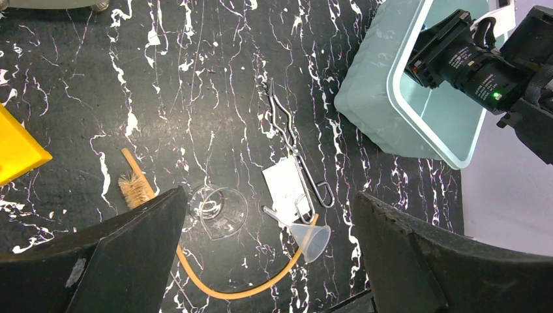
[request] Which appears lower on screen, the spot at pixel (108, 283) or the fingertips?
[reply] The spot at pixel (108, 283)
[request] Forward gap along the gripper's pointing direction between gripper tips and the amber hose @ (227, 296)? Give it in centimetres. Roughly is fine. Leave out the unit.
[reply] 2
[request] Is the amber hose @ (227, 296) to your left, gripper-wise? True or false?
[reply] True
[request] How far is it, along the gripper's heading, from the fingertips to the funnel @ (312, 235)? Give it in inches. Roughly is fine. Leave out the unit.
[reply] 4
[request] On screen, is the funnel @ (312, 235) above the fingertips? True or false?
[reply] False
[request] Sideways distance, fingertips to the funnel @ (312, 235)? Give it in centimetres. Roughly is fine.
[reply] right: 6
